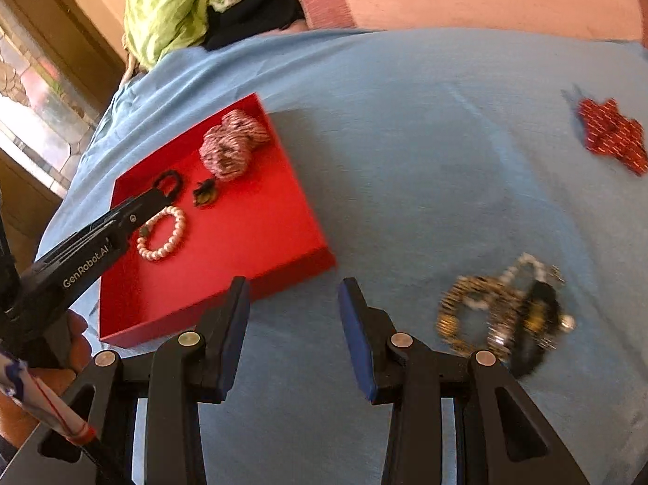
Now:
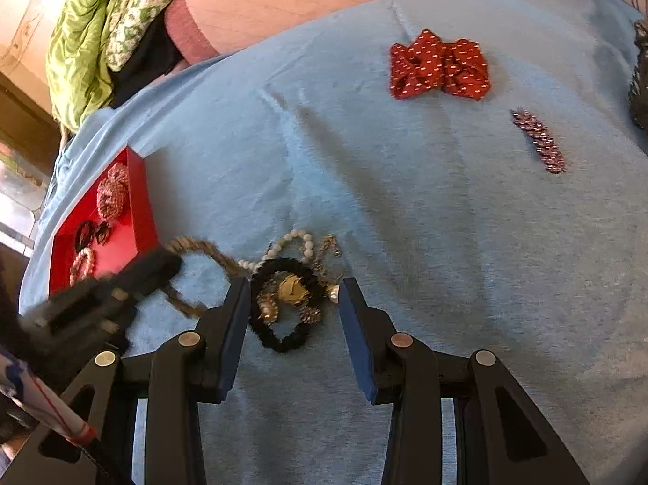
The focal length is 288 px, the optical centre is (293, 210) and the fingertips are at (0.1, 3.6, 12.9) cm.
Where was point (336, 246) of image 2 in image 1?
[561, 278]
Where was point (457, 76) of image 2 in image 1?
[633, 152]
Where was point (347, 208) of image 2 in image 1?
[571, 243]
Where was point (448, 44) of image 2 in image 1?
[627, 120]
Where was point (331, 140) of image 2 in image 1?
[545, 171]
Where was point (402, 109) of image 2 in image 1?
[594, 162]
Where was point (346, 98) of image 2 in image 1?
[545, 130]
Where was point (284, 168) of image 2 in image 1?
[503, 184]
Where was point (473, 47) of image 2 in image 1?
[640, 130]
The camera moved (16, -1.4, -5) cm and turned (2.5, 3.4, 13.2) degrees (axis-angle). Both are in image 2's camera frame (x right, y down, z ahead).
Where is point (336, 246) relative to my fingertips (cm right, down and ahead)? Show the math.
Match in image 1: (561, 278)
Lens distortion: too large to triangulate
Depth by eye ≈ 19.0 cm
Right of the camera = (x − centre x) × depth / focal length = (336 − 293) × 19.0 / 288 = 2.8 cm
Down from the camera = (y − centre y) × depth / focal length = (246 − 210) × 19.0 / 288 = 2.4 cm
From the fingertips = (right, down, depth) − fingertips = (2.8, 2.4, 19.0) − (0.1, 3.6, 12.9) = (2.7, -1.2, 6.1) cm
Between the fingers? no
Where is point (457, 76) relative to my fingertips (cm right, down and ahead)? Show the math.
Match in image 1: (633, 152)
Lens distortion: too large to triangulate
Depth by eye ≈ 17.7 cm
Right of the camera ≈ 12.6 cm
Down from the camera ≈ -10.2 cm
From the fingertips = (right, down, depth) − fingertips = (12.6, -10.2, 17.7) − (0.1, 3.6, 12.9) = (12.5, -13.8, 4.8) cm
Between the fingers? no
